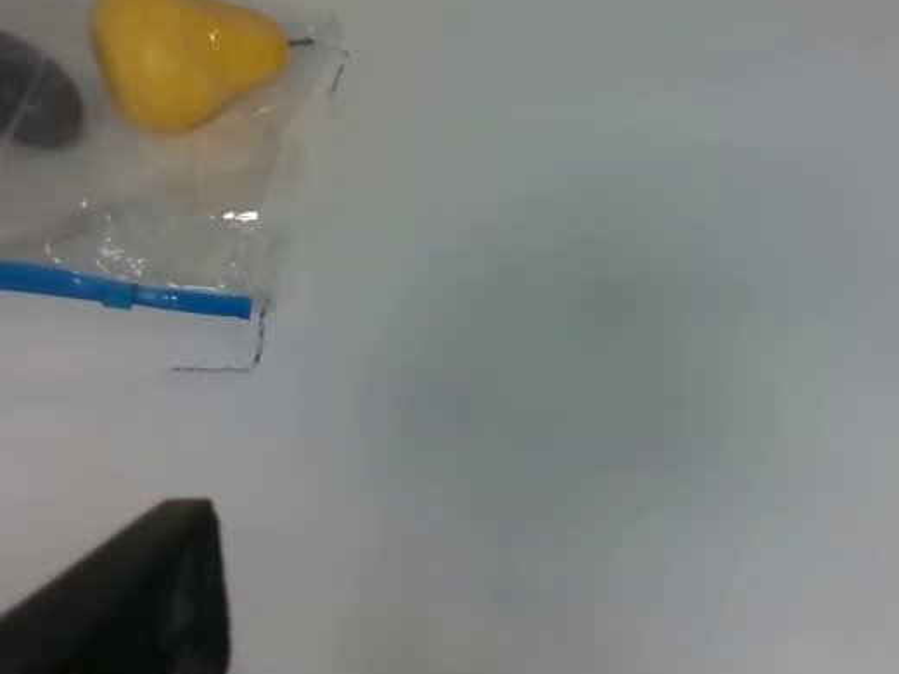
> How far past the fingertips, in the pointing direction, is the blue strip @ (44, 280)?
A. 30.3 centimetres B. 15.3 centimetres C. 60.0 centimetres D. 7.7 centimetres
A.
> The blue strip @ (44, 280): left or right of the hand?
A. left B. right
A.
